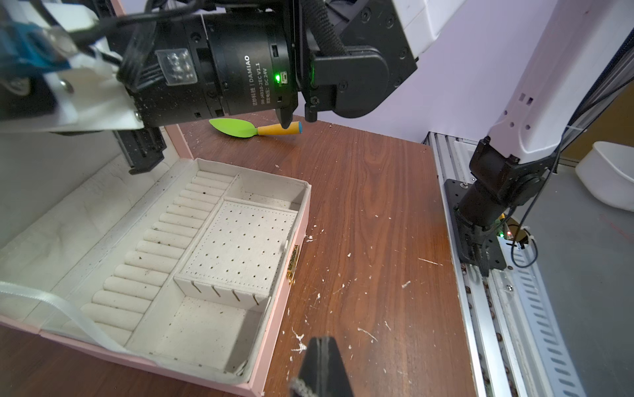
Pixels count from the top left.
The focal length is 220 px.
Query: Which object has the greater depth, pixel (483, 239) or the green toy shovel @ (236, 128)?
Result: The green toy shovel @ (236, 128)
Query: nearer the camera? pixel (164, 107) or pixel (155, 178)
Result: Pixel (164, 107)
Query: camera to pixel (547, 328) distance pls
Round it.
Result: About 30 centimetres
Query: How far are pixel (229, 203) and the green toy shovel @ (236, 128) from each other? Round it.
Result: About 31 centimetres
